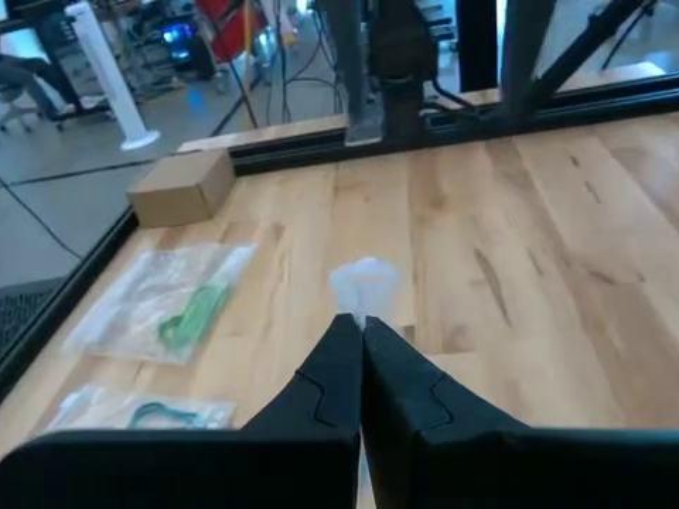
1. Could you work out the distance between the surface at (535, 317) and the surface at (526, 372)? Give it in cm.
roughly 5.4 cm
2. Could you work out the distance between the surface at (234, 412) and the surface at (48, 78)? Give it in cm.
roughly 429.2 cm
3. Could you work out the distance between the surface at (43, 284) and the surface at (473, 164)? Give it in cm.
roughly 78.1 cm
4. How much more distant from the viewpoint is the surface at (48, 78) than the surface at (412, 212)? Give it in cm.
roughly 311.3 cm
5. Depth to the surface at (43, 284), please. Give it in cm.
roughly 82.8 cm
6. Can you tell how far the surface at (535, 317) is from the camera? Give it in cm.
roughly 35.0 cm
